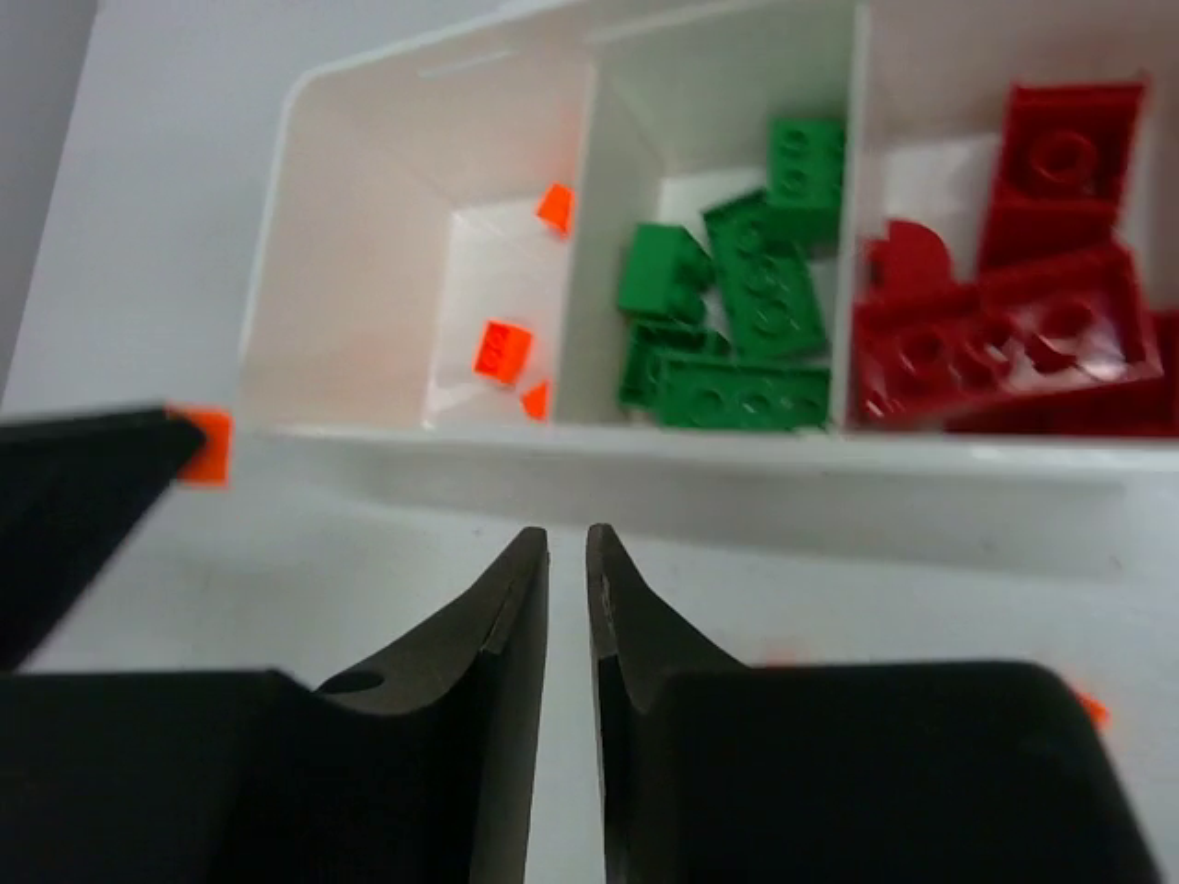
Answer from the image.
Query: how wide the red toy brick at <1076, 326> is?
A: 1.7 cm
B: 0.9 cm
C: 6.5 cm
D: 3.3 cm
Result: D
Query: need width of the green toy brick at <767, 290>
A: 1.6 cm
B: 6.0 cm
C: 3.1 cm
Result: C
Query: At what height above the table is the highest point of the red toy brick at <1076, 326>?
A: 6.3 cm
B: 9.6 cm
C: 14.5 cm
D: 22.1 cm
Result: A
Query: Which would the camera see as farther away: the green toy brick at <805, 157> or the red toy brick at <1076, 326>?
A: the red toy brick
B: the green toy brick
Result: B
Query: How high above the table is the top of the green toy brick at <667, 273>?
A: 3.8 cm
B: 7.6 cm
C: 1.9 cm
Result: A
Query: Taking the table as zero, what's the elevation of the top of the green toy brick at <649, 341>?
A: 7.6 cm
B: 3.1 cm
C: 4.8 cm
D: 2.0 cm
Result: B
